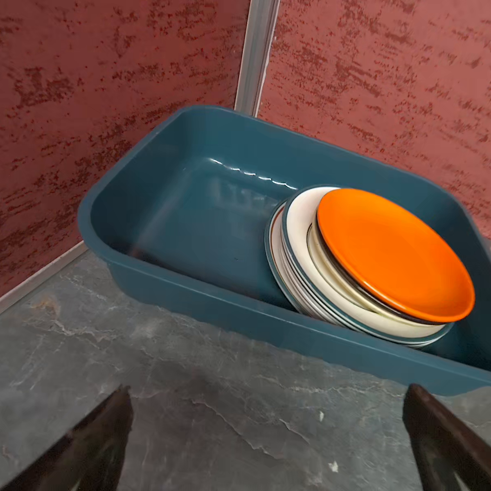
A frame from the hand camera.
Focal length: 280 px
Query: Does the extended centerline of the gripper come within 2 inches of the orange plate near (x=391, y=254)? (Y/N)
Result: N.
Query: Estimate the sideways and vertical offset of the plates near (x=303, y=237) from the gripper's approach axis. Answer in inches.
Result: Right 1.4 inches, then down 0.9 inches.
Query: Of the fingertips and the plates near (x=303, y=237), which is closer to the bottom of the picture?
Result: The fingertips.
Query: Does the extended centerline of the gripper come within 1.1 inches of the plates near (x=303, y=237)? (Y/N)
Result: N.
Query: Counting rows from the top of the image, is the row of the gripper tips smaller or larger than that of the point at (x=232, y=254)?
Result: Larger.
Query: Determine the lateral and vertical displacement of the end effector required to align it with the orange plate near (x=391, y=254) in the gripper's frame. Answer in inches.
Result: Right 4.5 inches, then down 1.3 inches.
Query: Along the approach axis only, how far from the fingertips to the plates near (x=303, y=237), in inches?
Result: Approximately 6.6 inches.
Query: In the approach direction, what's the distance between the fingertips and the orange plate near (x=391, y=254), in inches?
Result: Approximately 6.2 inches.
